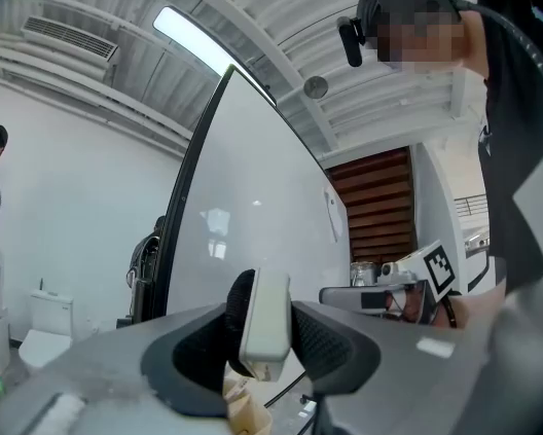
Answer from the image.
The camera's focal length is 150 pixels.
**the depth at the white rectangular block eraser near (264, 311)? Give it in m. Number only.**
0.08

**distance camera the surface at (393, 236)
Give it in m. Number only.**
2.38

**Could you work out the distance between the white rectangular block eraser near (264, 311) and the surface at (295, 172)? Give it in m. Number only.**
0.48

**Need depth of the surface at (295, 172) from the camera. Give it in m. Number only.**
0.51

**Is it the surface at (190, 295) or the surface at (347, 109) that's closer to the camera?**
surface at (190, 295)

